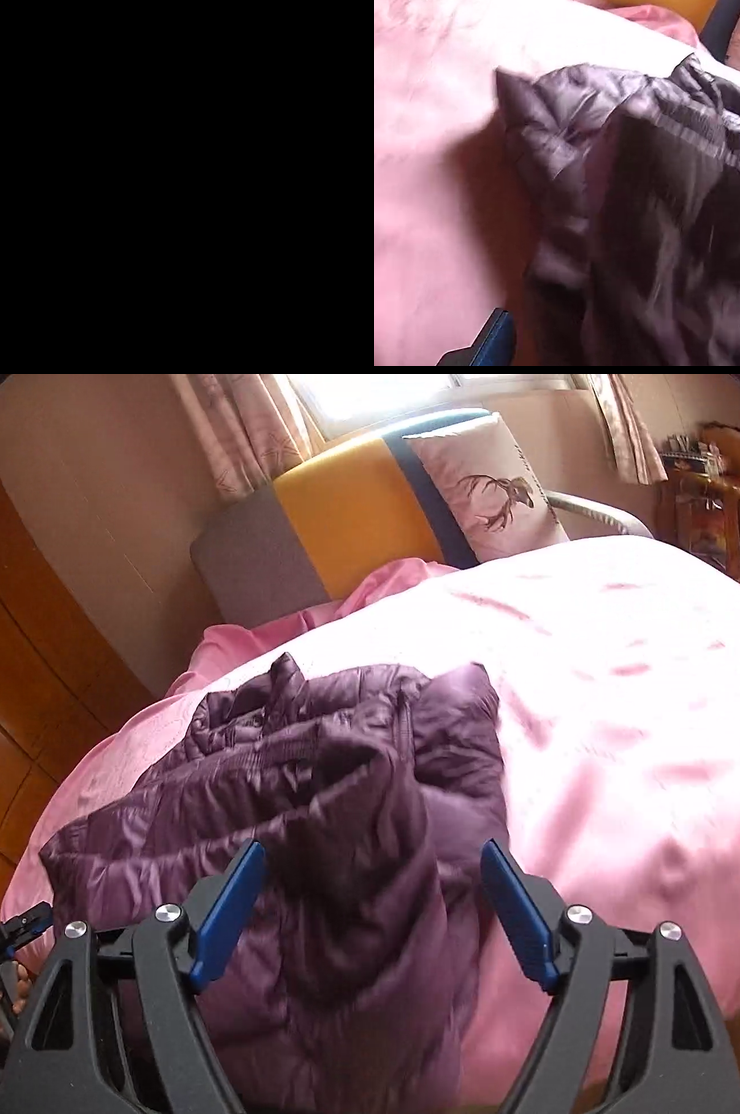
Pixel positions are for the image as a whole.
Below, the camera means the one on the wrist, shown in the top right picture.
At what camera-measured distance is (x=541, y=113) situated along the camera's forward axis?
22.7 cm

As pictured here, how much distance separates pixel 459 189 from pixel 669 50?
397 mm

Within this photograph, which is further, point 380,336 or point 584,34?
point 584,34

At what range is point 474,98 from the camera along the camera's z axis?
0.901ft

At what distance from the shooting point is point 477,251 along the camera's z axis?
190 mm

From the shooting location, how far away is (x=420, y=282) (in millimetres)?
166

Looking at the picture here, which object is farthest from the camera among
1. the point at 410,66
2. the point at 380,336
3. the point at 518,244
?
the point at 410,66

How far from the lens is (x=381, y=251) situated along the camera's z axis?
0.170 metres

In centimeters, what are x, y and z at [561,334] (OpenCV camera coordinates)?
(0.1, 7.3, 17.3)

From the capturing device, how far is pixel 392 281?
161 mm

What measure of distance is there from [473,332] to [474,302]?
1.5 centimetres

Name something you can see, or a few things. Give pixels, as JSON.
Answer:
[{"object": "dark purple quilted jacket", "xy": [723, 239]}]

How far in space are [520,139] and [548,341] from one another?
112mm

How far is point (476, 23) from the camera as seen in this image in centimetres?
35.0

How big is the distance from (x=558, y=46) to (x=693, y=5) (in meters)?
0.868

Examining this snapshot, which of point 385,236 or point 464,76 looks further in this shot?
point 464,76

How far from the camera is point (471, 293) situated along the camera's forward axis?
173 millimetres

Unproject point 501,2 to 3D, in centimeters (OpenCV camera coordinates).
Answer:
(-7.2, -21.0, 40.6)
